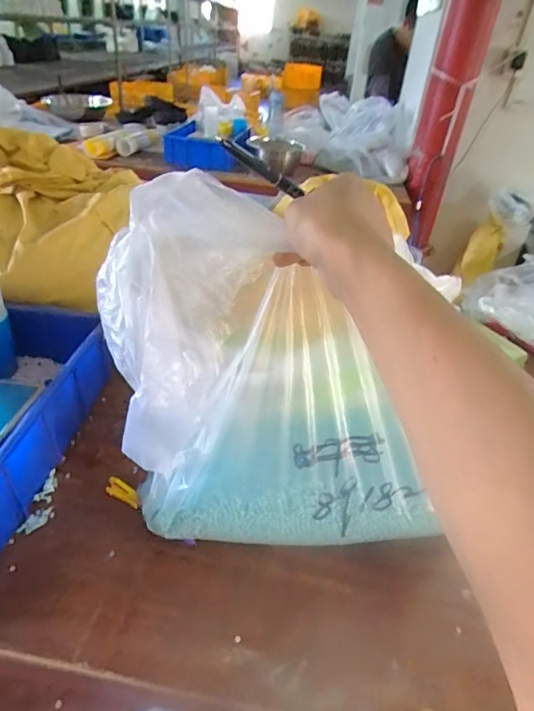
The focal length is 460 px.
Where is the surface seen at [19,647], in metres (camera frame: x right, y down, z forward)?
(-0.224, 0.265, 0.413)

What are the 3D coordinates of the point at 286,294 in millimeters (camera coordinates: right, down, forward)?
(17, -54, 404)

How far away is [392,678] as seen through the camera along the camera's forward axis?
1.355 ft

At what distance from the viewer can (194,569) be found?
0.479 metres

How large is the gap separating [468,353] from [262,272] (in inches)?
9.19

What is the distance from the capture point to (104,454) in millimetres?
600

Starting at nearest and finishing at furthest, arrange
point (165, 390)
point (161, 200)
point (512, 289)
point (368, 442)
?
point (161, 200)
point (165, 390)
point (368, 442)
point (512, 289)

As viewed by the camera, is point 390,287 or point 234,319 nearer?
point 390,287

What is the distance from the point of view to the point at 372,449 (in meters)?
0.442

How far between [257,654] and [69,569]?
21.3 cm

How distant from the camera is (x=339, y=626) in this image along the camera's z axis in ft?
1.467

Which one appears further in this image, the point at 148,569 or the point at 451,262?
the point at 451,262

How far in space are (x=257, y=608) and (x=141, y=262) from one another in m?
0.352

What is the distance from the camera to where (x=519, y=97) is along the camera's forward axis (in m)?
2.151

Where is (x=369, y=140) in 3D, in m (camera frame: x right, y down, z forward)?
(0.530, -1.112, 2.350)

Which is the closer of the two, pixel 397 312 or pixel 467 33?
pixel 397 312

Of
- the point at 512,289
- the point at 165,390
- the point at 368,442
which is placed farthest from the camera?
the point at 512,289

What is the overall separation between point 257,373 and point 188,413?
0.080 metres

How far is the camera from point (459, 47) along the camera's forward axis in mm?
1884

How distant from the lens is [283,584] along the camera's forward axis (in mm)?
474

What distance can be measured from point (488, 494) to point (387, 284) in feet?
0.362

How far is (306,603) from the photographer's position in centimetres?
46.2

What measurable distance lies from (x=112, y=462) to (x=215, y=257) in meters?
0.348
